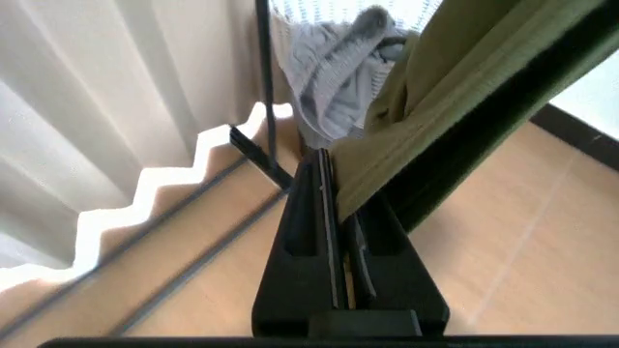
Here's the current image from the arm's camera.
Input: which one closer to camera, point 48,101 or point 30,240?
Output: Point 48,101
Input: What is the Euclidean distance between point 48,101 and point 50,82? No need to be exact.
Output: 3 centimeters
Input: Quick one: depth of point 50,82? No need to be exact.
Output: 55 centimeters
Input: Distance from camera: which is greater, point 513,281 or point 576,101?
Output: Point 576,101
